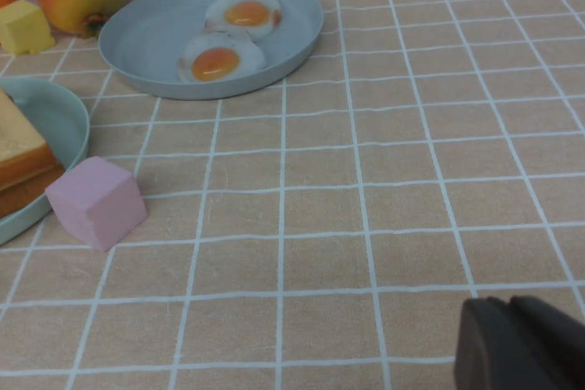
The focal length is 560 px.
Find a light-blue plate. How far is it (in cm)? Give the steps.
Position in the image: (149, 30)
Endpoints: (100, 51), (321, 25)
Apparent size = √((321 − 100)² + (51 − 25)²) = 223 px
Physical size ≈ 18.4 cm
Depth = focal length × physical size ÷ apparent size = 560 × 18.4 ÷ 223 = 46.2 cm
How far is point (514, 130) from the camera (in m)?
0.369
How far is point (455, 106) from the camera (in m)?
0.393
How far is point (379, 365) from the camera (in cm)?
25.5
